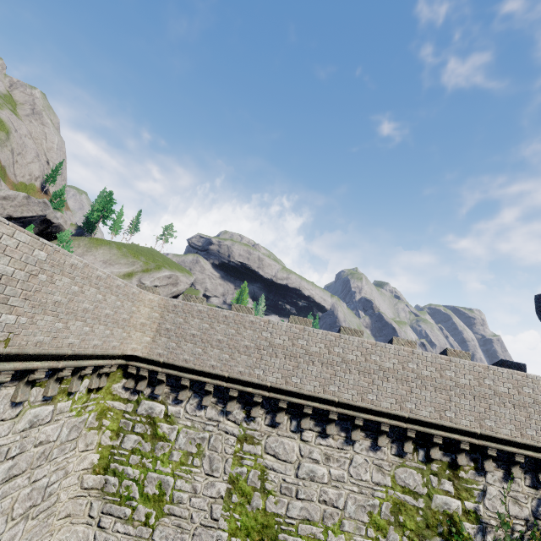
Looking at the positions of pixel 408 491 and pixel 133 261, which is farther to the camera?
pixel 133 261

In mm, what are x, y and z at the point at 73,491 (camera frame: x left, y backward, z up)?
(7090, -9758, -7974)

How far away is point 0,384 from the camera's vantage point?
21.1 feet

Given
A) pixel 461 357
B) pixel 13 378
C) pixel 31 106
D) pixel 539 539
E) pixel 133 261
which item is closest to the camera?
pixel 13 378

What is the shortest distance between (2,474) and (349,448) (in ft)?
35.1

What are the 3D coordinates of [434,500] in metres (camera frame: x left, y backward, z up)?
(-6.04, -9.99, -8.51)

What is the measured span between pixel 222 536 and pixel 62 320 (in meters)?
9.34

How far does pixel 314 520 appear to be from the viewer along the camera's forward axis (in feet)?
32.2

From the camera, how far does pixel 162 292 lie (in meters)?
51.9

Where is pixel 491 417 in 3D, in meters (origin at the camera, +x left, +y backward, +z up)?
(-8.48, -10.38, -5.63)

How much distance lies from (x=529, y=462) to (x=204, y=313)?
1397 centimetres

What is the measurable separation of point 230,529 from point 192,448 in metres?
2.99

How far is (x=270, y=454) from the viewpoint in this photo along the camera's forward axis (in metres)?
10.4

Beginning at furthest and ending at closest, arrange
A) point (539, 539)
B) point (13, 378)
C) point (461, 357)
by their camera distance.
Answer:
1. point (461, 357)
2. point (539, 539)
3. point (13, 378)

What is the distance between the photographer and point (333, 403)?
1056 centimetres

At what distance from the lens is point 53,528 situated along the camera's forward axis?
923cm

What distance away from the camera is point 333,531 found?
9719 mm

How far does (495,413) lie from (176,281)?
52914mm

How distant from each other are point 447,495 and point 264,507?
6.81 meters

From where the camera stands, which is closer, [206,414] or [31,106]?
[206,414]

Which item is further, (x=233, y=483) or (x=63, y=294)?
(x=233, y=483)

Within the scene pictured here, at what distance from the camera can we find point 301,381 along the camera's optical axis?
10.8m

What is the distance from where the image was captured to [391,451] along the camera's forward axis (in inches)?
412
